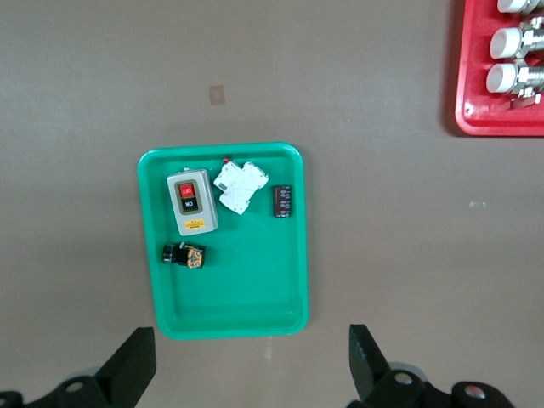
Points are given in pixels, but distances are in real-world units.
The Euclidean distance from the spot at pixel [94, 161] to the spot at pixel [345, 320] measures 0.520 metres.
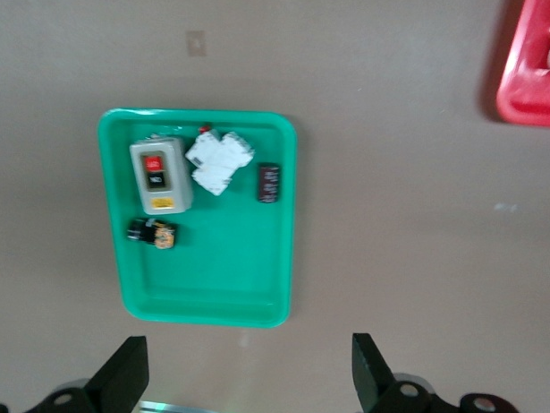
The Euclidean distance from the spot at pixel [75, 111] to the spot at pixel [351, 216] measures 0.416 metres.
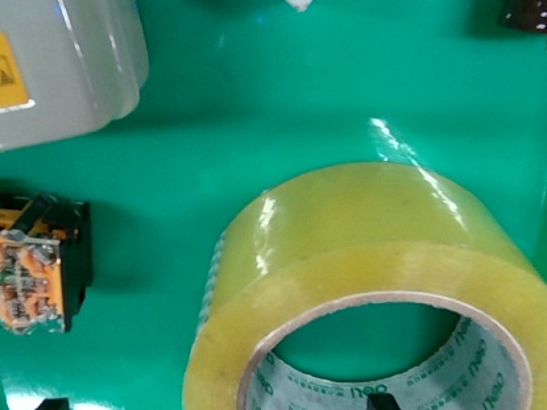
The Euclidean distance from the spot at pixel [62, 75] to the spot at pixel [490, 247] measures 0.105 metres.
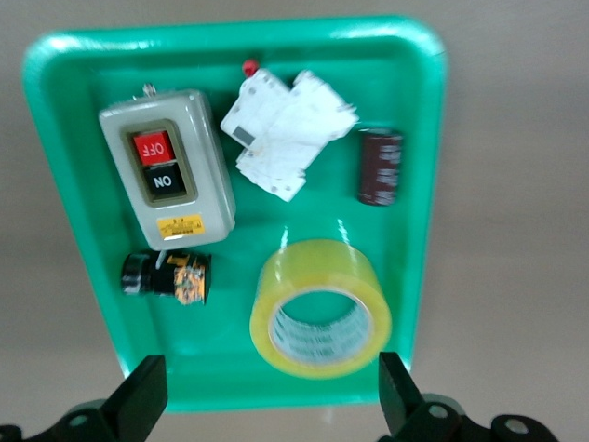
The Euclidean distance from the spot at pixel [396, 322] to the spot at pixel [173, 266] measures 0.195 metres.
